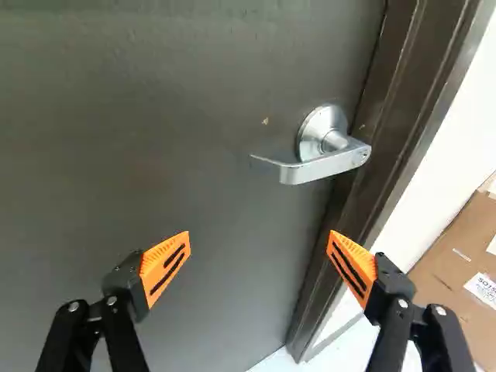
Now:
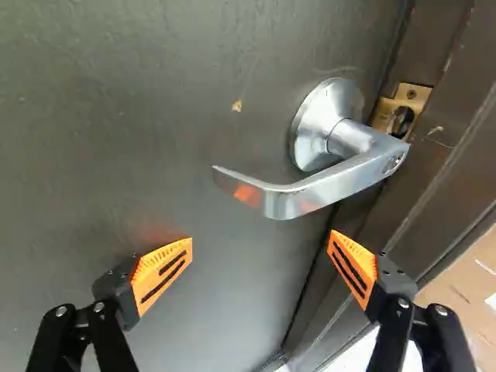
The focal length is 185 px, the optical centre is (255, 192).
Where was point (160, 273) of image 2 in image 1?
moved
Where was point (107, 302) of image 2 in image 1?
on the gripper
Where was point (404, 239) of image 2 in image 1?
[356, 199]
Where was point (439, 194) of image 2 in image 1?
[369, 165]
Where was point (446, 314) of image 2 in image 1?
on the gripper
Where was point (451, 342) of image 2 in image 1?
on the gripper
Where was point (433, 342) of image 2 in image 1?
on the gripper
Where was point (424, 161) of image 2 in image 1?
hidden
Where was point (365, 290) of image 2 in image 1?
on the gripper
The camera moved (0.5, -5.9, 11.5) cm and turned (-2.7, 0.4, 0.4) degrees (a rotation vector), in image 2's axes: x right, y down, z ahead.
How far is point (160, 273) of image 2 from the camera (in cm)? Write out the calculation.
Match in image 1: it moved, so can't triangulate
Depth ≈ 13.6 cm
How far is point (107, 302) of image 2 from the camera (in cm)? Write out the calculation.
Match in image 1: it moves with the camera, so can't triangulate
Depth ≈ 9.9 cm
